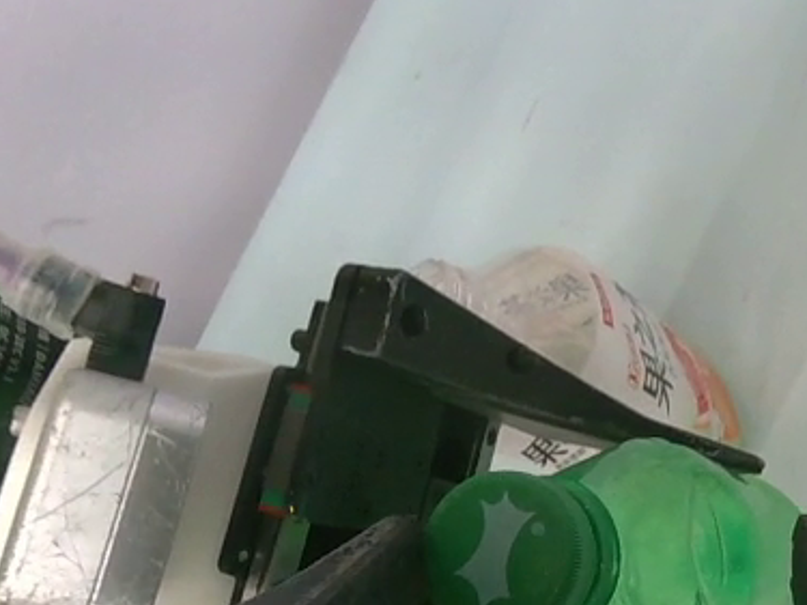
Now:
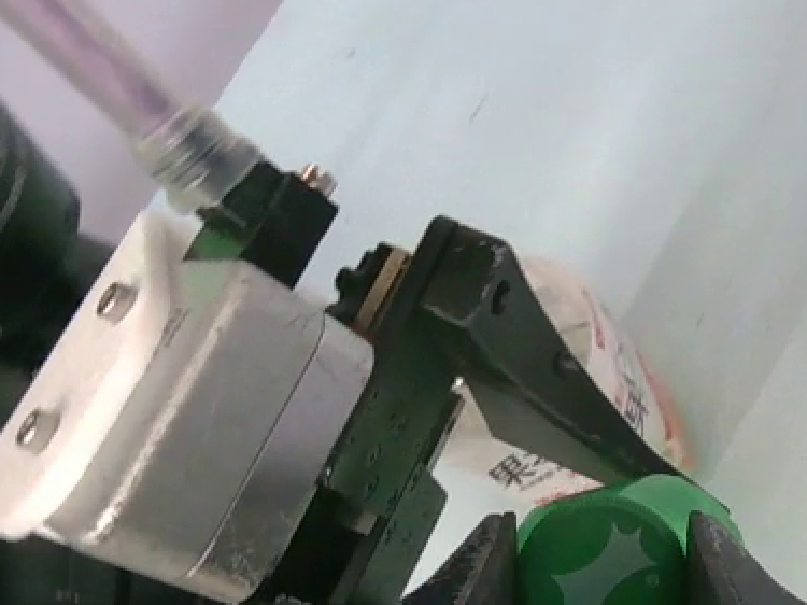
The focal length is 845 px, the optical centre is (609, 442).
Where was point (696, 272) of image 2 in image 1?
[740, 248]
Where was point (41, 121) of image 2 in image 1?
[157, 174]
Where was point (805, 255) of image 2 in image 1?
out of view
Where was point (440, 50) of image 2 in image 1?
[494, 62]
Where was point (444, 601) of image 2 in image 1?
on the gripper
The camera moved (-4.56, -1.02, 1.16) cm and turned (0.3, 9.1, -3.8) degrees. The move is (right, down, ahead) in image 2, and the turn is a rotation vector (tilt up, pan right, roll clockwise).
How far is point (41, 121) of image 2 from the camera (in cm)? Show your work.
In image 1: (157, 174)
Lens distortion: too large to triangulate
Depth ≈ 63.3 cm
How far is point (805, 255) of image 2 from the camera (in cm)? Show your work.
In image 1: out of view, so can't triangulate
Depth ≈ 48.0 cm
